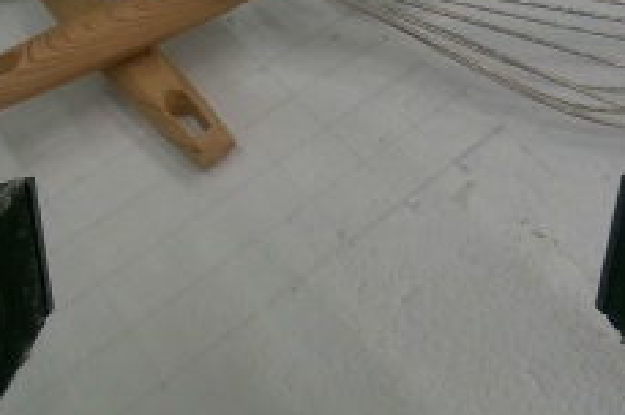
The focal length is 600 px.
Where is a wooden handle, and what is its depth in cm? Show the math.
Pixel: (176, 4)
Opposite edges: (85, 15), (106, 63)
Apparent size = √((106 - 85)² + (63 - 15)²) = 52 px
Real size ≈ 1.8 cm
Depth = focal length × real size / apparent size = 600 × 1.8 / 52 = 20.8 cm
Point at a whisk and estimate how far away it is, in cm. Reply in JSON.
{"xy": [607, 15], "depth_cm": 22.8}
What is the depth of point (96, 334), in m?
0.18
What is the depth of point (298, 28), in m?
0.24
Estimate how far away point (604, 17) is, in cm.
22.7
